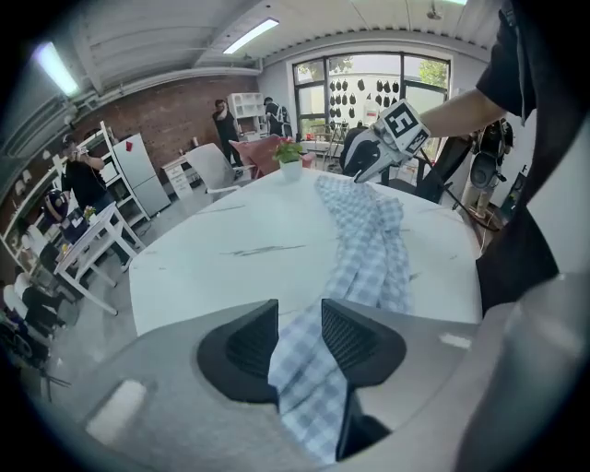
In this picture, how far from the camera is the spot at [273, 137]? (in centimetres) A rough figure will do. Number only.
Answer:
91
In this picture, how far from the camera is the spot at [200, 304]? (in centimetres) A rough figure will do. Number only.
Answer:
17
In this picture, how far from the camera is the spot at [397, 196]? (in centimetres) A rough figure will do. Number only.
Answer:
37
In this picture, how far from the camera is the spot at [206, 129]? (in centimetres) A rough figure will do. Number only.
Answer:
256
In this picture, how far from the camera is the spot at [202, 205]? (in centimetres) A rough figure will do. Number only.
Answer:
206
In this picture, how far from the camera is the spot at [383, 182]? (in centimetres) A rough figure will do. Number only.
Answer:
85
